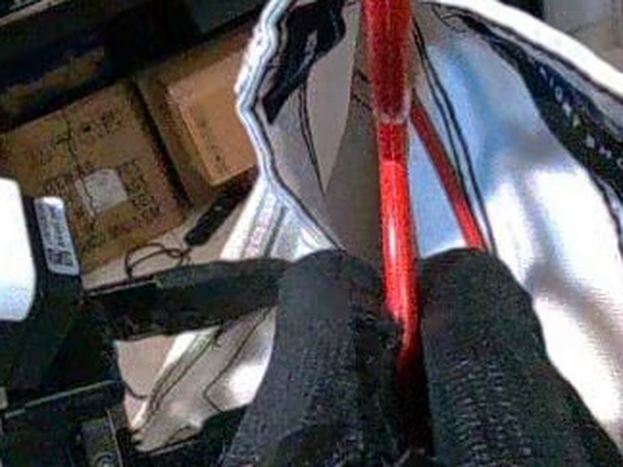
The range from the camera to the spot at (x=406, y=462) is 2.4 inches.
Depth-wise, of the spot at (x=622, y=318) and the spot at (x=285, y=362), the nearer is the spot at (x=285, y=362).
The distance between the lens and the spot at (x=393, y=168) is 3.6 inches.
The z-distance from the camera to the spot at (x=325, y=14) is 5.0 inches.
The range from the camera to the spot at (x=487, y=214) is 5.4 inches.
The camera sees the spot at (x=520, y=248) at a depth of 5.3 inches.
